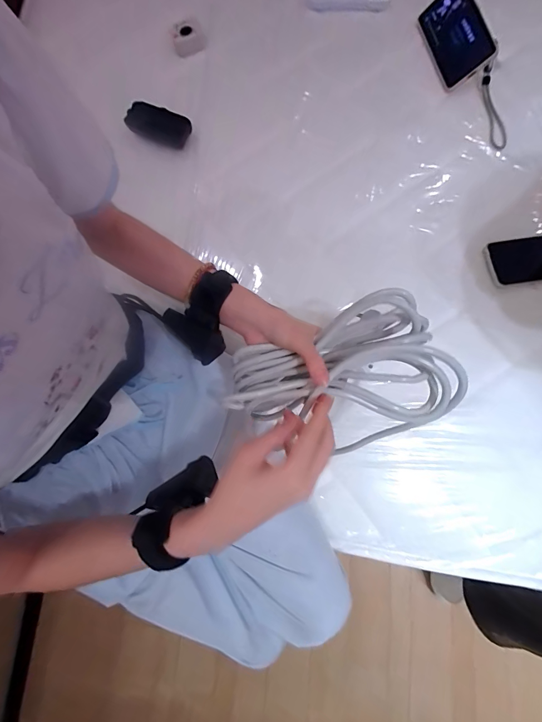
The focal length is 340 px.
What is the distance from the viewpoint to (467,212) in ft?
1.780

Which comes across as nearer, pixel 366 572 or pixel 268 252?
pixel 268 252

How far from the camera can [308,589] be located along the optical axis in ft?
1.393

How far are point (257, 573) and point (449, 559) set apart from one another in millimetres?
263

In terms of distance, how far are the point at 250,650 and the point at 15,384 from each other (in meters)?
0.524

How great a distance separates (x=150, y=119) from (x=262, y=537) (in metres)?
0.705

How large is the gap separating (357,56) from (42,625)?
1.506m

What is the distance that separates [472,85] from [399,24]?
195 mm

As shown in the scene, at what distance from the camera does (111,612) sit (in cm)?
97.7

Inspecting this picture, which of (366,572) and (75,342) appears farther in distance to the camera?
(366,572)

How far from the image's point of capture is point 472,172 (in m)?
0.564

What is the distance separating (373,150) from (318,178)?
101 mm

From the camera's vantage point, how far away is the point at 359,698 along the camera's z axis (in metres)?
0.889

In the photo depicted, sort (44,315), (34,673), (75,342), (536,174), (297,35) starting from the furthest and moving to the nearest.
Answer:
1. (34,673)
2. (297,35)
3. (536,174)
4. (75,342)
5. (44,315)

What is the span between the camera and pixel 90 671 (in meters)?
0.902

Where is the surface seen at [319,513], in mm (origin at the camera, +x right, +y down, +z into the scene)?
(70, 223, 499)

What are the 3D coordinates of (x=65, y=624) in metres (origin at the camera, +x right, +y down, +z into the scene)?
(-0.560, 0.717, 0.928)

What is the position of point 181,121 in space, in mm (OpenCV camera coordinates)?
(-155, -416, 591)

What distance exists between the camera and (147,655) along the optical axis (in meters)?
0.921

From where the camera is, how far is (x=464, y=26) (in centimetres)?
58.2

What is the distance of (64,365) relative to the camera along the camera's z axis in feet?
0.881

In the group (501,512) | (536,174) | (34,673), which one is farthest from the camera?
(34,673)

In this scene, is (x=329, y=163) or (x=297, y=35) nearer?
(x=329, y=163)
